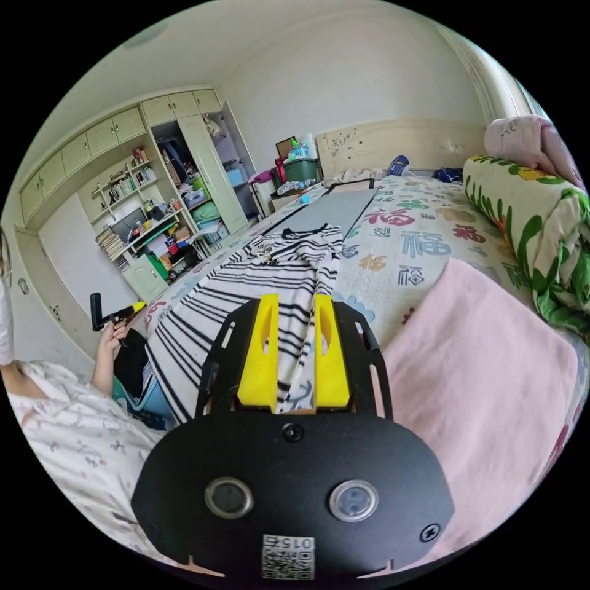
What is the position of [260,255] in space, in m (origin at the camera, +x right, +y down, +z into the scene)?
(-0.121, -0.163, 0.633)

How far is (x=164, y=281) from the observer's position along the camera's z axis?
2019 mm

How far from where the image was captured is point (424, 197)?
2.258 ft

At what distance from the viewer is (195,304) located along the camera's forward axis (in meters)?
0.54

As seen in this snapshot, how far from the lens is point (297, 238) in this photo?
25.58 inches

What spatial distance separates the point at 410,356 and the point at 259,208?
274.6 centimetres

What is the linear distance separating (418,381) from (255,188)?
2.65 m

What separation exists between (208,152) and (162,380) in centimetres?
302.2

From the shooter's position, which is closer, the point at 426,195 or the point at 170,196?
the point at 426,195

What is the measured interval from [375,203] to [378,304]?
0.73 m

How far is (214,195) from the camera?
7.240 feet

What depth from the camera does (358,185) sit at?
48.21 inches

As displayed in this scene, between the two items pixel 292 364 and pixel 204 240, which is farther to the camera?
pixel 204 240

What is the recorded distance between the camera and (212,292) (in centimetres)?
55.4

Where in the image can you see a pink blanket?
[479, 369]

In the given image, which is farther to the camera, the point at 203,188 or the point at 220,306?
the point at 203,188

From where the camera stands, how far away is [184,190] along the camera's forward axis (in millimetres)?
1921

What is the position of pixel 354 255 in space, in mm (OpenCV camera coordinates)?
(171, -121, 456)
